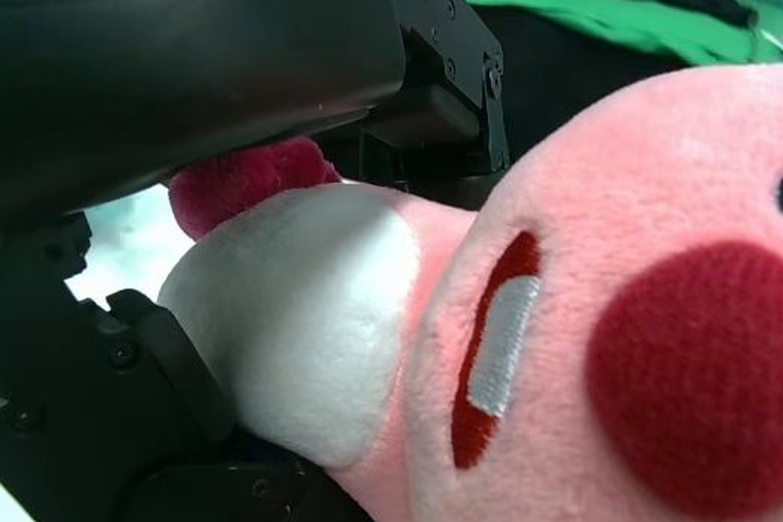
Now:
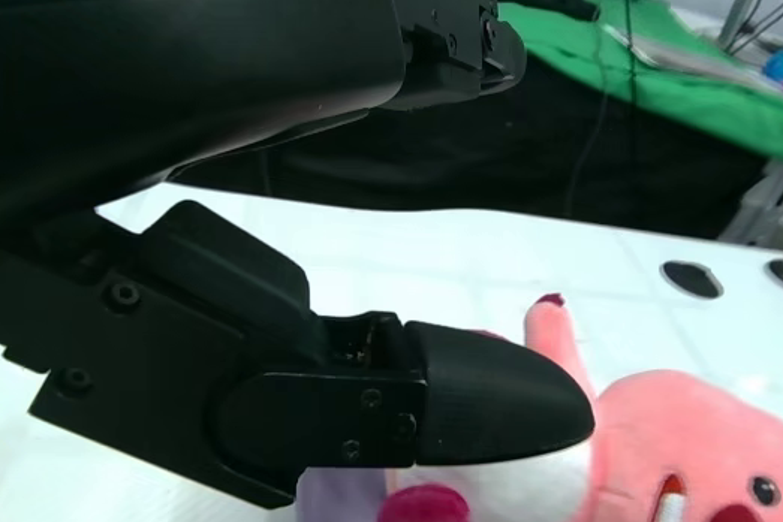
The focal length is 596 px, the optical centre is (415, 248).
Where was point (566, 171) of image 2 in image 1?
hidden
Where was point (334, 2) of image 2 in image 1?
on the gripper
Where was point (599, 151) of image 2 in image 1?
hidden
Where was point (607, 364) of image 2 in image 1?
hidden
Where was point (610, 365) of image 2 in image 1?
hidden
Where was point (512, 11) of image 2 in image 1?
[651, 9]
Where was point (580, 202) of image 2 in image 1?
hidden
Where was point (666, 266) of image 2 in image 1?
out of view
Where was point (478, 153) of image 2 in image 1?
hidden
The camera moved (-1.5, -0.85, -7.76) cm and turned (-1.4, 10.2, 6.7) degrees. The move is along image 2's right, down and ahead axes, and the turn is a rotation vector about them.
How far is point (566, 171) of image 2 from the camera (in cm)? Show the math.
In image 1: hidden, so can't triangulate
Depth by eye ≈ 86.2 cm
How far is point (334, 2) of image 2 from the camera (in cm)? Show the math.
In image 1: it moves with the camera, so can't triangulate
Depth by eye ≈ 7.5 cm
